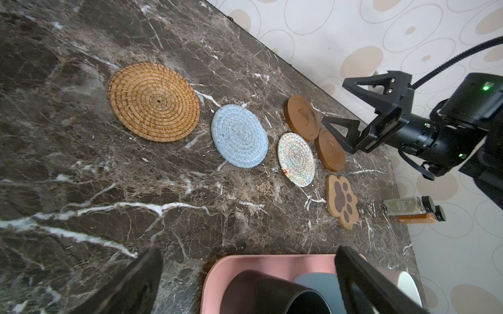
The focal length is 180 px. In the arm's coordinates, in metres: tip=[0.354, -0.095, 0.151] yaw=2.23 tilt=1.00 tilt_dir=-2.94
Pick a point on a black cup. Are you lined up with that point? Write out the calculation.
Black cup: at (272, 293)
Going straight down, the gripper lands at: (177, 246)
Error right in the image ≈ 0.075 m
Error up in the image ≈ -0.038 m
Image right, in the arm's axes = (cos(yaw), sin(yaw)) = (cos(2.23), sin(2.23)) = (-0.612, 0.790)
Image up, in the arm's axes = (-sin(yaw), cos(yaw)) = (-0.790, -0.612)
Move = error right × image right + error up × image up = 0.075 × (-0.612, 0.790) + (-0.038) × (-0.790, -0.612) = (-0.016, 0.083) m
Goal = tip + move = (0.354, -0.095) + (-0.016, 0.083) = (0.338, -0.012) m
Distance to move = √((-0.016)² + 0.083²) = 0.085 m
Lined up (within 0.02 m)? 0.085 ≥ 0.02, so no
